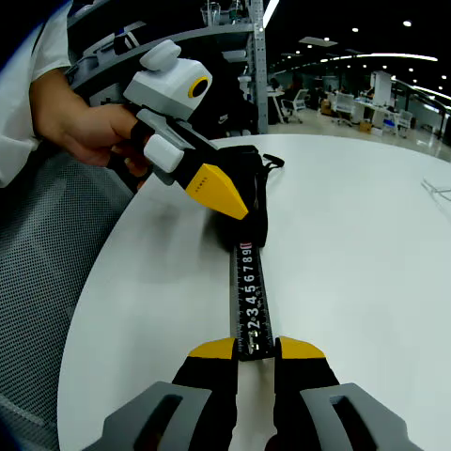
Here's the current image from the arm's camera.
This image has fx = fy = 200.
Set the gripper width for the tape measure: how wide is it? -> 2.3 centimetres
